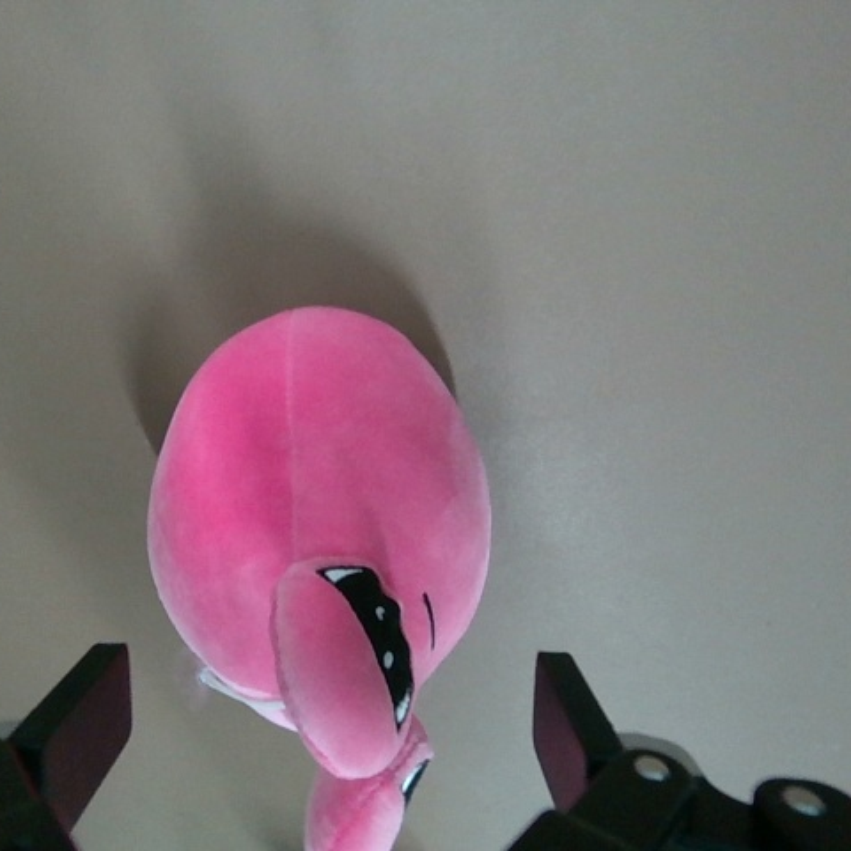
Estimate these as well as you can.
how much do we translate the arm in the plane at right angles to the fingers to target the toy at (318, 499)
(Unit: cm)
0.8 cm to the left; 3.6 cm up.
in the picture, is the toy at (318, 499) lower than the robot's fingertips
No.
